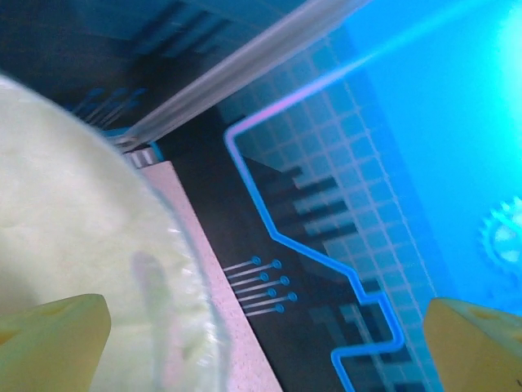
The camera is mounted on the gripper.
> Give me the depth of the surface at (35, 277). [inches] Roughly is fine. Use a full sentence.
The distance from the camera to the surface at (35, 277) is 10 in.
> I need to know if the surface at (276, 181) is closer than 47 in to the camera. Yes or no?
Yes.
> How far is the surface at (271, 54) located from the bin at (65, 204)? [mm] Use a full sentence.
The actual distance between the surface at (271, 54) and the bin at (65, 204) is close to 383 mm.
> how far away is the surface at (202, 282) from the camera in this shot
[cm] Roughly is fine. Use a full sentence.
Measured from the camera, the surface at (202, 282) is 20 cm away.
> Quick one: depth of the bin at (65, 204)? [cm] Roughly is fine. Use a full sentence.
From where the picture was taken, the bin at (65, 204) is about 20 cm away.
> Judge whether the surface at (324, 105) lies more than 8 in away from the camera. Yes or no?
Yes.
